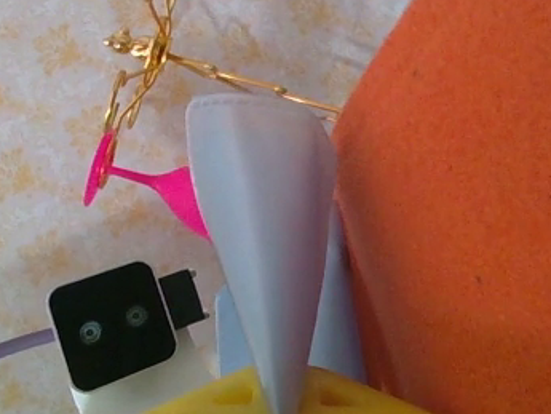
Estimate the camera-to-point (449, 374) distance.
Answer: 81 mm.
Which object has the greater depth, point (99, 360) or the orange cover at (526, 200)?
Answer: Point (99, 360).
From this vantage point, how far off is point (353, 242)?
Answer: 103 mm.
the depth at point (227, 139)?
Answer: 81 mm.
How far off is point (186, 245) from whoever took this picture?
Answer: 693 mm.
